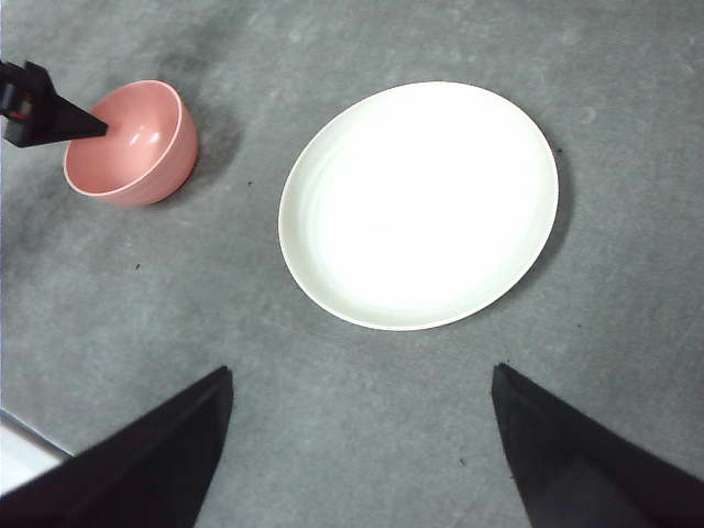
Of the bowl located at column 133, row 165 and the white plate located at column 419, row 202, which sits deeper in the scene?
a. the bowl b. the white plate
a
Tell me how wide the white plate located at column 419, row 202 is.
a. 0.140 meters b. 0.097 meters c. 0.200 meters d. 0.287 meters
c
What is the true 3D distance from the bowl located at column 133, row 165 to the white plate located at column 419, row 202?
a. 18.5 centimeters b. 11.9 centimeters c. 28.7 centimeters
c
